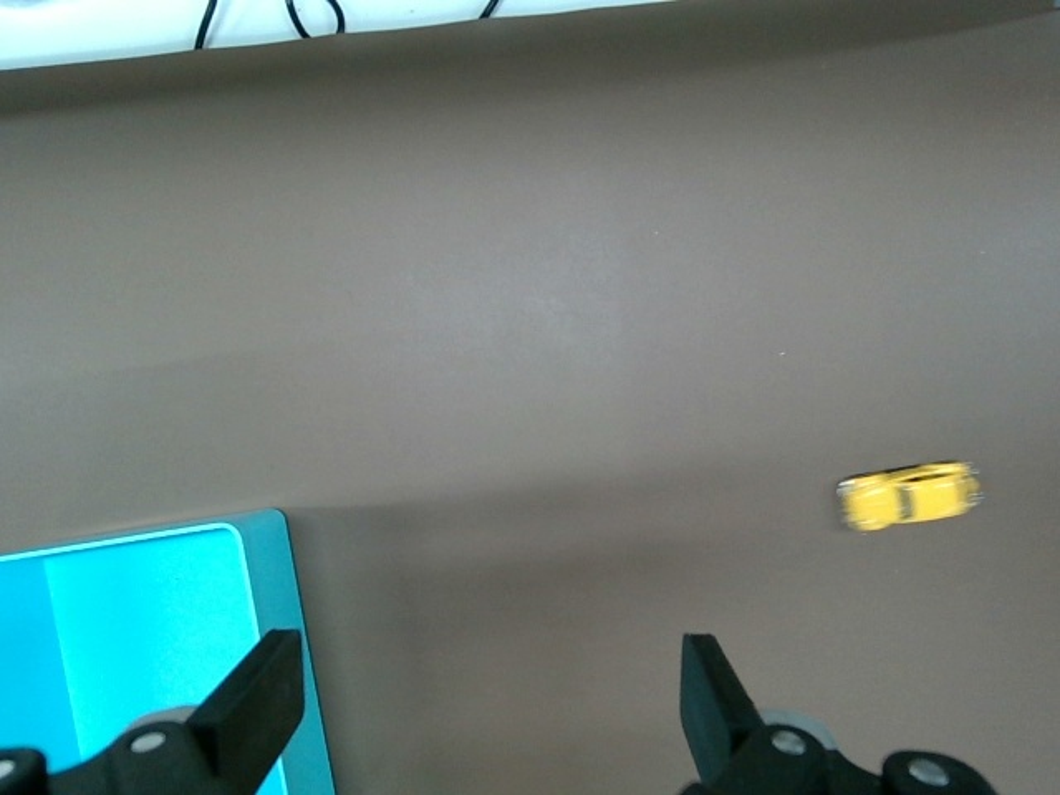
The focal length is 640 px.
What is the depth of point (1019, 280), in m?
0.549
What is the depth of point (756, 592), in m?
0.564
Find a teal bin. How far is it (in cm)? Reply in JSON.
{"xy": [123, 628], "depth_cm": 56.3}
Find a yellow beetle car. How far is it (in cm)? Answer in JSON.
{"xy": [939, 489], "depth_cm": 55.4}
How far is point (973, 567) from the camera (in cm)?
56.1
